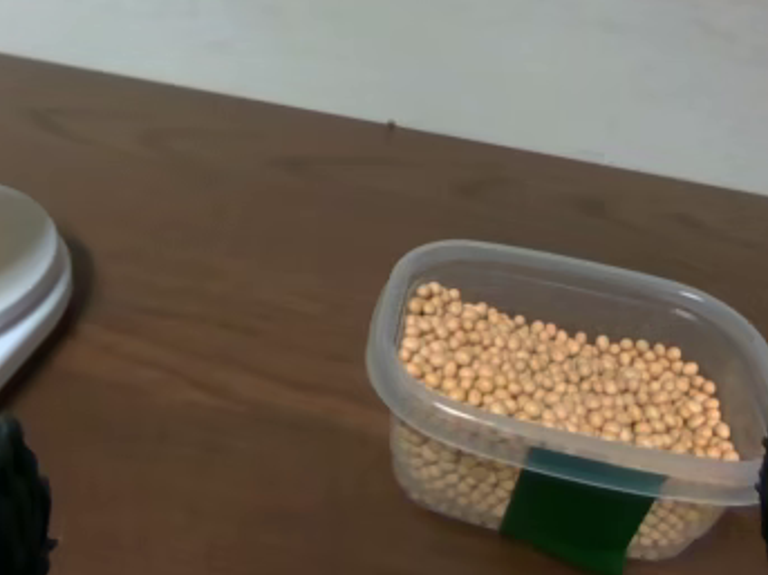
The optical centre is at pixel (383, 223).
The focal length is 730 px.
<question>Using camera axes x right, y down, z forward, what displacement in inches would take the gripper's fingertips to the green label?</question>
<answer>2.8, 2.9, 6.6</answer>
